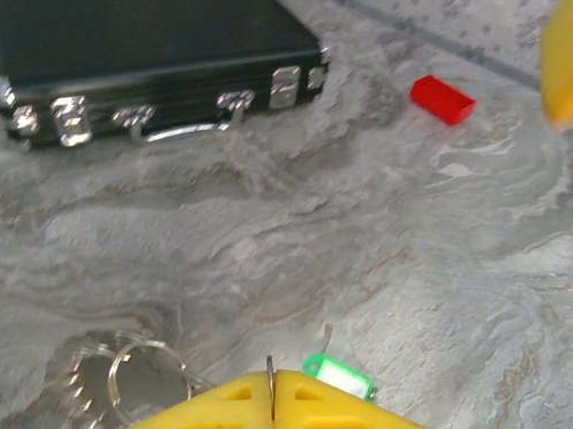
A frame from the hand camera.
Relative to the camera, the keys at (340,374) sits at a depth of 28.2 centimetres.
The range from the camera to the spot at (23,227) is 32.5 centimetres.
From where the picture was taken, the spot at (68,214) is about 34.0 centimetres away.
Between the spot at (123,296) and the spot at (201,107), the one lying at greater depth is the spot at (201,107).
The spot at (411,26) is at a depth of 72.8 centimetres.
